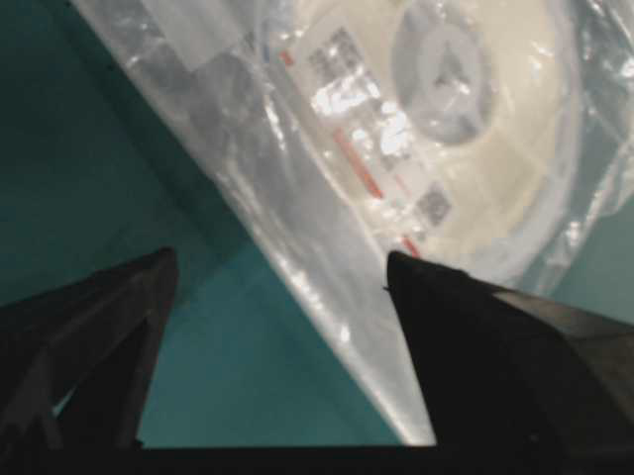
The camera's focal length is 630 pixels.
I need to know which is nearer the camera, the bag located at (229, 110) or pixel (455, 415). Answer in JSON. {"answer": "pixel (455, 415)"}
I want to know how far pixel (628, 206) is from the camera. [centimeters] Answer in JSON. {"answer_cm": 35.7}
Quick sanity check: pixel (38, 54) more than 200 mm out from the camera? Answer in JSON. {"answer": false}
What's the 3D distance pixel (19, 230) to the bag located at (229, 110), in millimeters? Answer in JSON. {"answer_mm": 70}
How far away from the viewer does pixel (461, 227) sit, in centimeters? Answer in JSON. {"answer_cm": 25.2}
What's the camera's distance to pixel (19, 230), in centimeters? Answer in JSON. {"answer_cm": 15.6}
